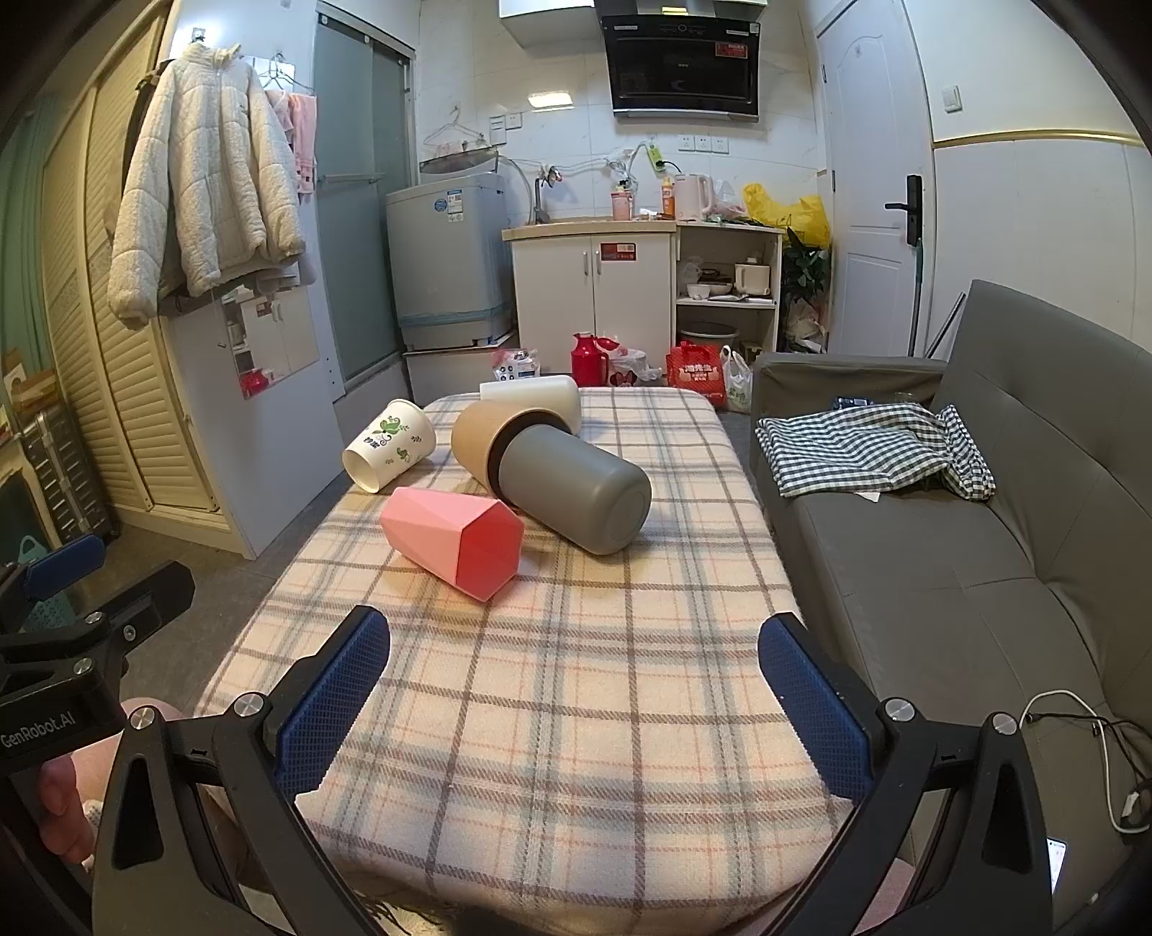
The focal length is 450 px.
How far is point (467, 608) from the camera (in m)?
0.284
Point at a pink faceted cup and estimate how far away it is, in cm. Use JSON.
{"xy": [454, 542], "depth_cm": 25.9}
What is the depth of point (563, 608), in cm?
28.2
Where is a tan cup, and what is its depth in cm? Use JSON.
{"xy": [479, 440], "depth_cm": 35.7}
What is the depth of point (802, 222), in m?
1.566
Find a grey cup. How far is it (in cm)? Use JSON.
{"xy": [577, 497], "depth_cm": 28.5}
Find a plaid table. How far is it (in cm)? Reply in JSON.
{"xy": [577, 685], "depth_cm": 23.0}
